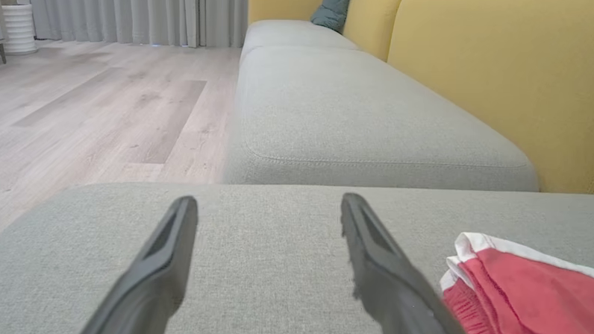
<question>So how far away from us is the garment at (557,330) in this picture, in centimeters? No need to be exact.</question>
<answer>20</answer>
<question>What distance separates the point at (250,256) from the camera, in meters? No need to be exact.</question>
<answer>0.32</answer>
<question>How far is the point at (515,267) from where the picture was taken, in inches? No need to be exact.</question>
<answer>9</answer>
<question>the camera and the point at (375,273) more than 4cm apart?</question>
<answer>yes</answer>
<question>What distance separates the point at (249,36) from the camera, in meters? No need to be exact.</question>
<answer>2.03</answer>
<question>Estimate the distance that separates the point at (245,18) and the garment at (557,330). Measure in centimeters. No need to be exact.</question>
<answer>373</answer>
